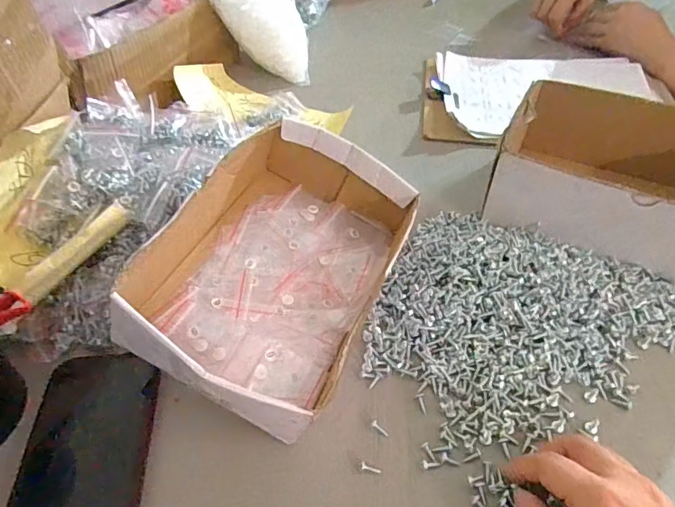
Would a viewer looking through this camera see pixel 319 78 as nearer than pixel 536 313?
No

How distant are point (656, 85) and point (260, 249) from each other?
648 mm

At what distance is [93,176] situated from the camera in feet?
1.50

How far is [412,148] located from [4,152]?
1.412ft

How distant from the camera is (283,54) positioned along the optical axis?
0.71 meters

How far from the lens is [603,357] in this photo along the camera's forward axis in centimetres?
39.8

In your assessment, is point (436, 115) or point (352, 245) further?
point (436, 115)

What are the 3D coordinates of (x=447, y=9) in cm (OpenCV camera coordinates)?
(21.4, -47.2, 95.5)

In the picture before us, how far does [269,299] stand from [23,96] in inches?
11.28

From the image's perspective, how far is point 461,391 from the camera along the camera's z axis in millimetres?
376

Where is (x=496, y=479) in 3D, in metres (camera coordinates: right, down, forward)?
(0.108, 0.154, 0.334)

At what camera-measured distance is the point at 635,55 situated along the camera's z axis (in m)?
0.76

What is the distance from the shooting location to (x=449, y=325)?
0.40 metres

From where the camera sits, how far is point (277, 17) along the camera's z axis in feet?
2.29

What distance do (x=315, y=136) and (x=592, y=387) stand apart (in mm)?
319

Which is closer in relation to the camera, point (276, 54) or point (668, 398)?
point (668, 398)

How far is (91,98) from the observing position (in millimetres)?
515

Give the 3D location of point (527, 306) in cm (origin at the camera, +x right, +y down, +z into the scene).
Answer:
(15.6, 4.4, 40.3)

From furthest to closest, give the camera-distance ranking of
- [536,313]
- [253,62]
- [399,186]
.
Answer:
[253,62]
[399,186]
[536,313]

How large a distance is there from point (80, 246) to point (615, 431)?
1.451 ft

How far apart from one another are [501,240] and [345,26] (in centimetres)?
64.5

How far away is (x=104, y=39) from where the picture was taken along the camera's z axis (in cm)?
59.8

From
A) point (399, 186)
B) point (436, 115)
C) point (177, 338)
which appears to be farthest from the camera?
point (436, 115)
